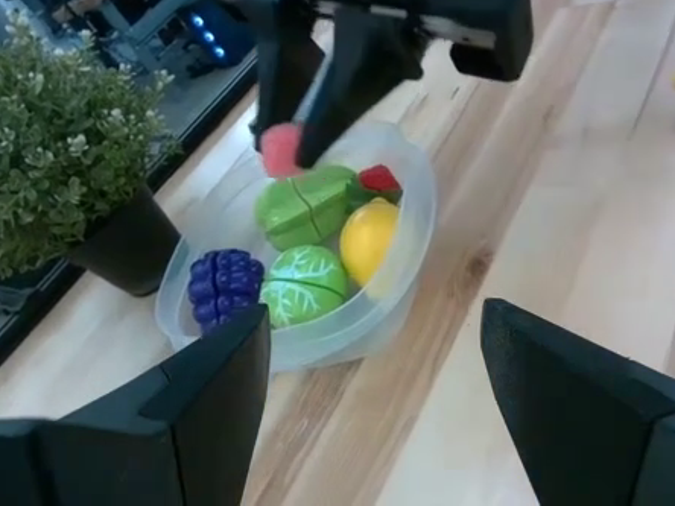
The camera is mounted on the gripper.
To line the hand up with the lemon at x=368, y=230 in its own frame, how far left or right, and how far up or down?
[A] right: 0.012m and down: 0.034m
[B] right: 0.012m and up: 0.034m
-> [A]
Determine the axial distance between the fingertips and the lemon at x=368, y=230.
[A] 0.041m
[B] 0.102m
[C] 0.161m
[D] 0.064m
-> [C]
